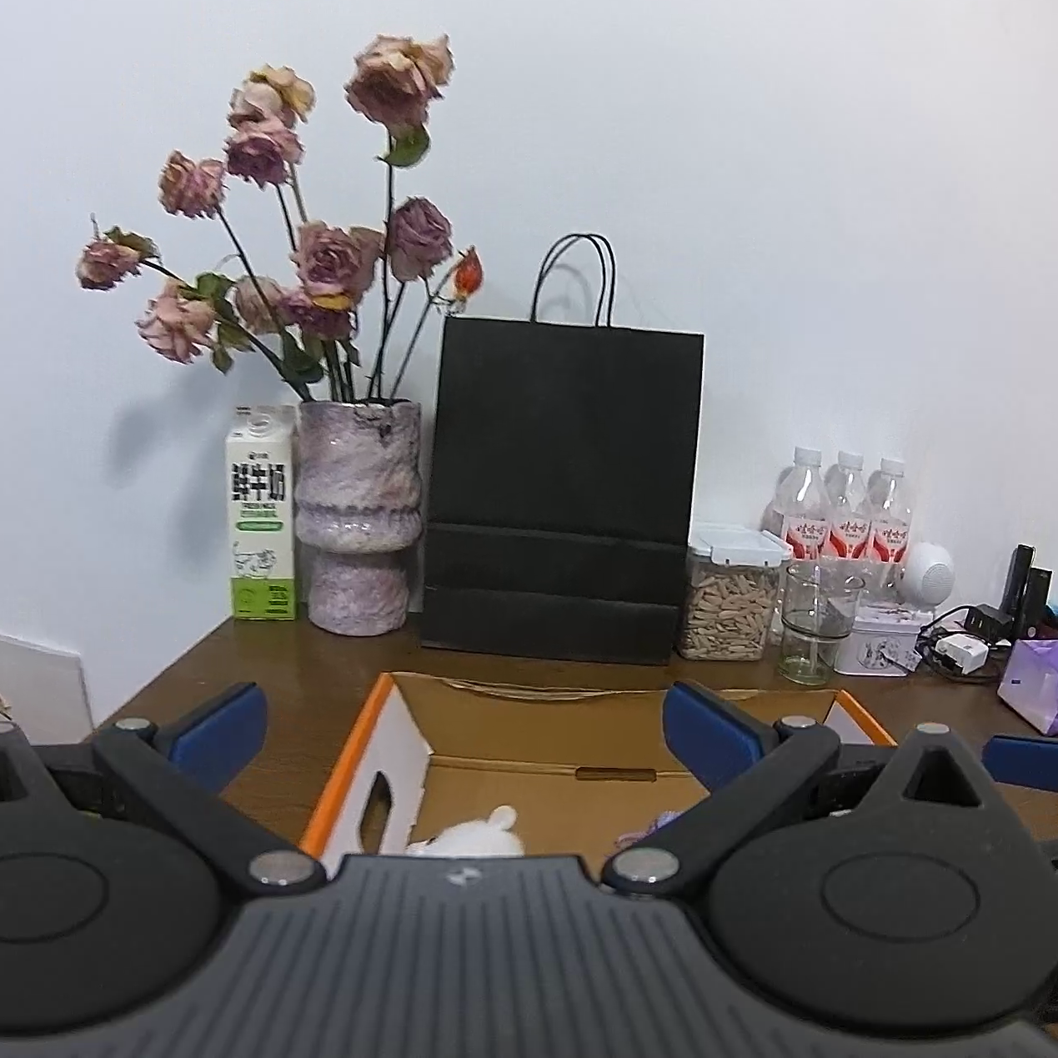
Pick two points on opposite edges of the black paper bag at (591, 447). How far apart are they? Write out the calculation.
True size ~ 25.3 cm
Endpoints: (435, 435), (695, 456)
Size in pixels = sqrt((695 - 435)**2 + (456 - 435)**2) = 261 px
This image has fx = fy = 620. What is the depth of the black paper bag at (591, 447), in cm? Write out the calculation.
Depth = focal length * true size / size in pixels = 620 * 25.3 / 261 = 60.1 cm
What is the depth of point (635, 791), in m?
0.397
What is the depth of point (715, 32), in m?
0.545
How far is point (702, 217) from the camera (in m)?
0.614
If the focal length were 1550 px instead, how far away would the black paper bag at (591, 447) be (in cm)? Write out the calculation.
Depth = focal length * true size / size in pixels = 1550 * 25.3 / 261 = 150.2 cm
